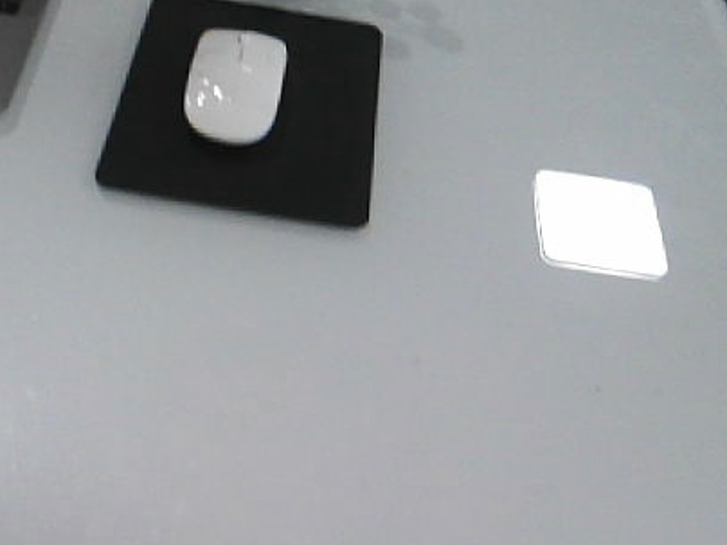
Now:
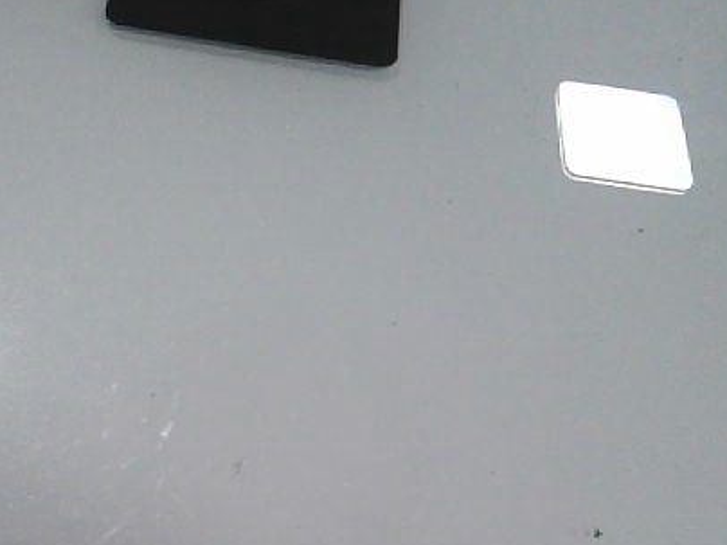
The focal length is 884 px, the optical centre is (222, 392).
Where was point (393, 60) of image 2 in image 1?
[365, 219]
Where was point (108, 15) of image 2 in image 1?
[98, 178]
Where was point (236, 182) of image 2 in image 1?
[213, 337]
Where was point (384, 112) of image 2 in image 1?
[355, 267]
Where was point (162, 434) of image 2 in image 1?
out of view
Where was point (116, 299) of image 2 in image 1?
[95, 456]
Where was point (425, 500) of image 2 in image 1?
out of view
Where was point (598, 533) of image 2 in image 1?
out of view
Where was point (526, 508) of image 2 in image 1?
out of view
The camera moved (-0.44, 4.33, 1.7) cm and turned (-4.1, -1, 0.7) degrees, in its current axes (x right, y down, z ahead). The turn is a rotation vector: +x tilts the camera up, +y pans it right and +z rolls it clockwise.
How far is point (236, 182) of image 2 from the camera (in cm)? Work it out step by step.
Match in image 1: (213, 337)
Lens distortion: small
Without the rotation = (213, 337) rotated by (4.1, 1, -0.7) degrees = (227, 273)
Shift in y = 273 − 182 = 91 px
Pixels from centre = 273 − 392 = -119 px
Depth = (focal length × move down − pixels from centre × move ahead) / shift = (884 × 4.33 − (-119) × 1.7) / 91 = (3827.72 − (-202.3)) / 91 = 4030.02 / 91 = 44.3 cm
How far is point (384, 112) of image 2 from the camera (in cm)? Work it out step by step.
Match in image 1: (355, 267)
Lens distortion: small
Without the rotation = (355, 267) rotated by (4.1, 1, -0.7) degrees = (371, 200)
Shift in y = 200 − 112 = 88 px
Pixels from centre = 200 − 392 = -192 px
Depth = (focal length × move down − pixels from centre × move ahead) / shift = (884 × 4.33 − (-192) × 1.7) / 88 = (3827.72 − (-326.4)) / 88 = 4154.12 / 88 = 47.2 cm
